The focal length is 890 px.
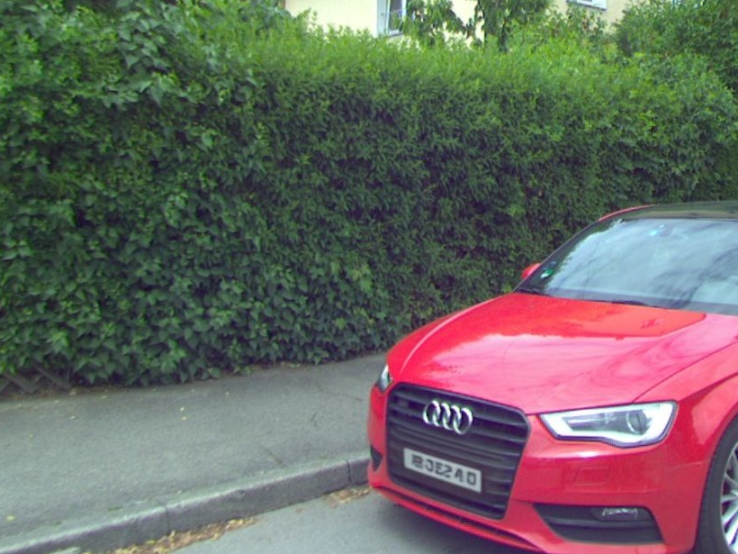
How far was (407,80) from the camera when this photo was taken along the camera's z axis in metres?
6.71

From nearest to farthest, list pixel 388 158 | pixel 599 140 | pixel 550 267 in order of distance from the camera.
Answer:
1. pixel 550 267
2. pixel 388 158
3. pixel 599 140

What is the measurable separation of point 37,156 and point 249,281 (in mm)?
1698

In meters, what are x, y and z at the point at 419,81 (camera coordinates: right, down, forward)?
(0.40, -1.45, 6.80)

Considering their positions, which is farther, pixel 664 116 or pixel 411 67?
pixel 664 116

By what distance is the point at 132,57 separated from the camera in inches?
213

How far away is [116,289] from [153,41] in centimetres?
153

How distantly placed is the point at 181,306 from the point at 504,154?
3.06 m

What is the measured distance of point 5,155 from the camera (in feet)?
17.1

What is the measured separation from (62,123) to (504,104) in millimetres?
3719

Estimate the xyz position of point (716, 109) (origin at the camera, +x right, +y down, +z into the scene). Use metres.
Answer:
(3.72, -1.72, 9.29)

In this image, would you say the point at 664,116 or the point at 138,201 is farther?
the point at 664,116

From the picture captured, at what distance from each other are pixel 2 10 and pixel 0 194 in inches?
43.1

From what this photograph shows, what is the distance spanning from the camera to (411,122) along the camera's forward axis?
6.70 m

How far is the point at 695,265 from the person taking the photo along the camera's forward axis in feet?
17.9

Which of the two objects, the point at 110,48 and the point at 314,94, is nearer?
the point at 110,48

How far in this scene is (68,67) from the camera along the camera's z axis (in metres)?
5.27

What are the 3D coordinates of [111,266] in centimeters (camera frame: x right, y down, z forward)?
(-163, -7, 576)

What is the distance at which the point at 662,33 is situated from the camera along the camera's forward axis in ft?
33.0

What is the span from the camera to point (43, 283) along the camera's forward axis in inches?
216

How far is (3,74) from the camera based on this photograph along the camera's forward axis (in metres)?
5.08

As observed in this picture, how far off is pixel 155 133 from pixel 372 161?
173 centimetres

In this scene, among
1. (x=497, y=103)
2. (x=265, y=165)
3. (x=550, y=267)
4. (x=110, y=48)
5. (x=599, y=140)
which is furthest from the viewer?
(x=599, y=140)
